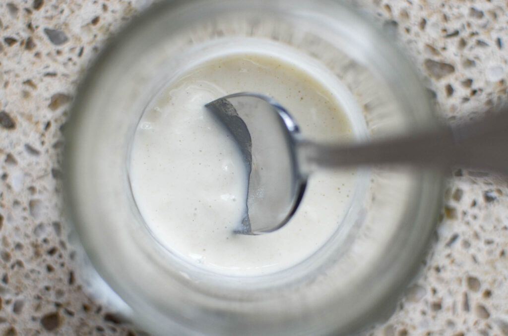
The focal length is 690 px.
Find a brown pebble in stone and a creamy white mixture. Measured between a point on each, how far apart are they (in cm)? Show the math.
Brown pebble in stone: at (438, 68), depth ~ 20.4 cm
Creamy white mixture: at (216, 172), depth ~ 18.5 cm
Difference in the image plane ~ 7.1 cm
Depth difference = 20.4 - 18.5 = 1.9 cm
Distance = sqrt(difference in the image plane**2 + depth difference**2) = sqrt(7.1**2 + 1.9**2) = 7.3 cm
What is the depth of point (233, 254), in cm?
18.9
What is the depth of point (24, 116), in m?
0.198
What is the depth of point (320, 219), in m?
0.192
